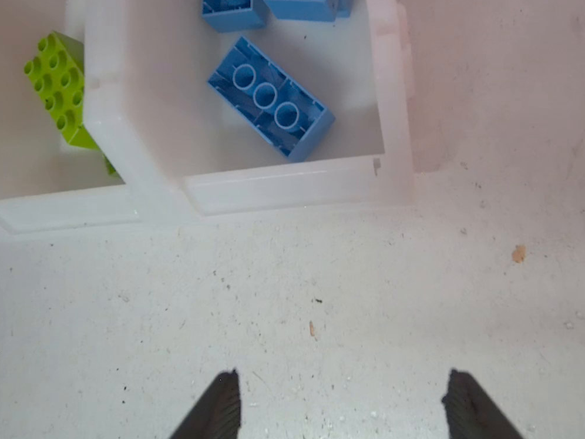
If the wrist camera rolled 180 degrees about its lens axis, on which side of the blue lego near column 291, row 119 would the lime green lego near column 56, row 77 appear, left or right? Return JSON.
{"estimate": "right"}

Suppose a tracker confused the two and placed the blue lego near column 291, row 119 at the lime green lego near column 56, row 77's location. In the image, is its error toward the left or right? Return JSON.
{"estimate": "left"}

